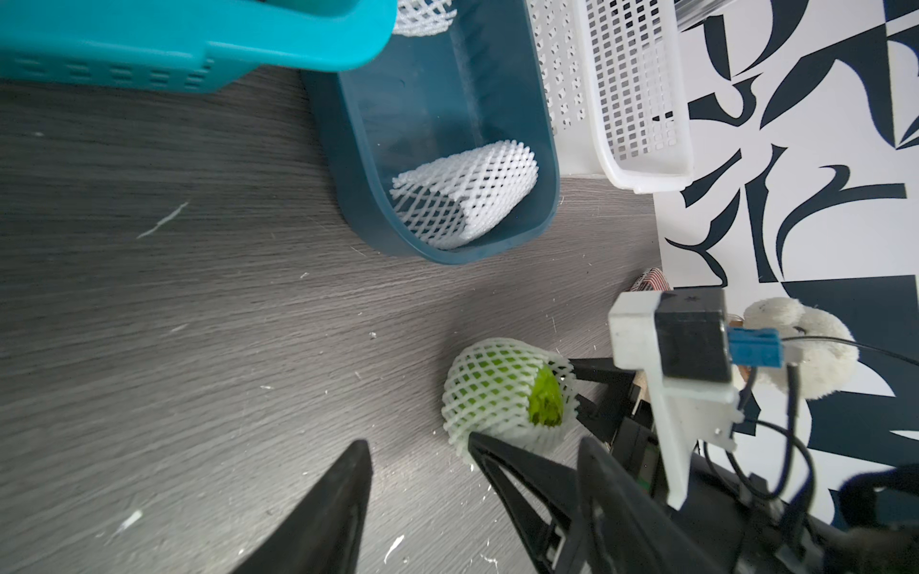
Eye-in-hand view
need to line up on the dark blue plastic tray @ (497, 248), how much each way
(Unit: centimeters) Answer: You'd go 1.8cm right and 1.3cm up.
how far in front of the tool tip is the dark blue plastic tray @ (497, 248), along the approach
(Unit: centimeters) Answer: Something like 12.0cm.
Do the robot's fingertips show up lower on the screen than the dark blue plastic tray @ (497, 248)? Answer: Yes.
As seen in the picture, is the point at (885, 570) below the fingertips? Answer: Yes.
